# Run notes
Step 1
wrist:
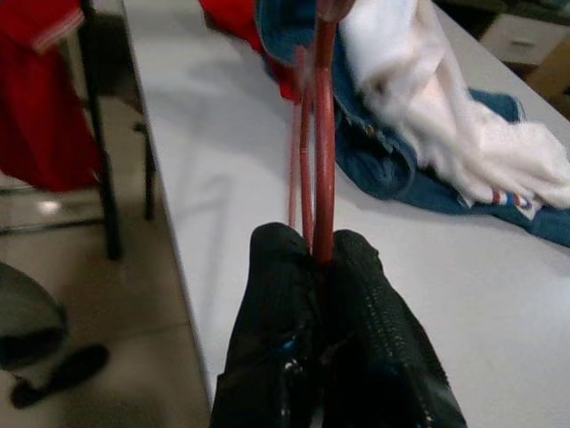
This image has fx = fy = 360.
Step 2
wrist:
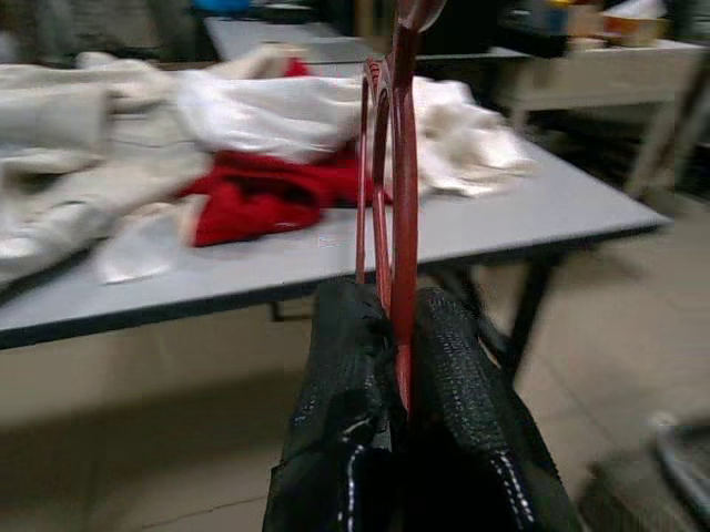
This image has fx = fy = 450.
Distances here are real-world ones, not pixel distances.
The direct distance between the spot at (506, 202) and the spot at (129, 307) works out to 335mm.
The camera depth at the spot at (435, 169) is 439mm.
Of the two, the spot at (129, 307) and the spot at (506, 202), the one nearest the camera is the spot at (129, 307).
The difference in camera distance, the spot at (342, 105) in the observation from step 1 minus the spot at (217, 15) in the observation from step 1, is -123mm.
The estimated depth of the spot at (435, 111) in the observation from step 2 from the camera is 481mm.
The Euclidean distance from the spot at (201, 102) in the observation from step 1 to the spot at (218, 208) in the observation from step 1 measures 127mm.
